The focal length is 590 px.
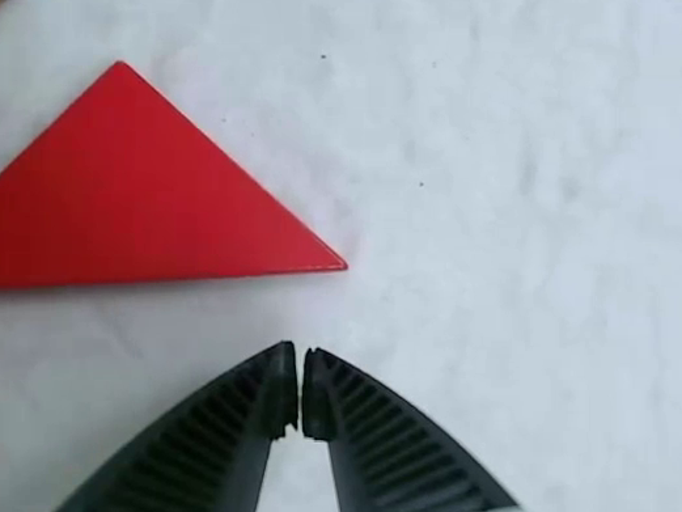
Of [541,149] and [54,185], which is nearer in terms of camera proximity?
[54,185]

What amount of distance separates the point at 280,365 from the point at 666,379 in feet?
0.340

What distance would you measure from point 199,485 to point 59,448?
0.184ft

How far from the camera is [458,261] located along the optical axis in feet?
0.485

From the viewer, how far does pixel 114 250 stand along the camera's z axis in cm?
12.4

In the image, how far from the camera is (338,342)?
0.457 feet

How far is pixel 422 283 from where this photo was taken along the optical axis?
14.5 centimetres

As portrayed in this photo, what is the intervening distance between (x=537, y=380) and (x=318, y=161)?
76mm

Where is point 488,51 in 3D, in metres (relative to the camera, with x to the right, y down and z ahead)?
(0.038, -0.052, 0.155)

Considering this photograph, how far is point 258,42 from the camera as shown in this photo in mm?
144

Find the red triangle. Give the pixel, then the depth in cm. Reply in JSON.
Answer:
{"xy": [126, 197], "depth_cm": 12.6}

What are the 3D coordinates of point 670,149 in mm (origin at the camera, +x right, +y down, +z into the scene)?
(87, -28, 163)

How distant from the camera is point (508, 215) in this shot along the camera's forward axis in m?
0.152

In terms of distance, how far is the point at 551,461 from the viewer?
0.483 ft

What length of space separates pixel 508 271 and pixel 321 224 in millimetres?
49

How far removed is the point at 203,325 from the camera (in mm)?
134

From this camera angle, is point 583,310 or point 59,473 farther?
point 583,310

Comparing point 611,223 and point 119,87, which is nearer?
point 119,87
